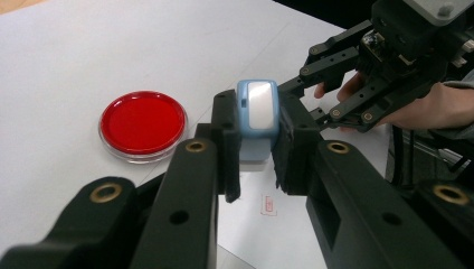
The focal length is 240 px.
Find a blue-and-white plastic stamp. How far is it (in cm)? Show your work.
Location: (257, 91)
Edges: (258, 80), (258, 160)
Size in pixels = 160 - 80 = 80 px
True size: about 3.5 cm
Distance = focal length * true size / size in pixels = 240 * 3.5 / 80 = 10.5 cm
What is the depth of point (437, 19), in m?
0.14
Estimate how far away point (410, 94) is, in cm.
17.5
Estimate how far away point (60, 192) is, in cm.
18.7
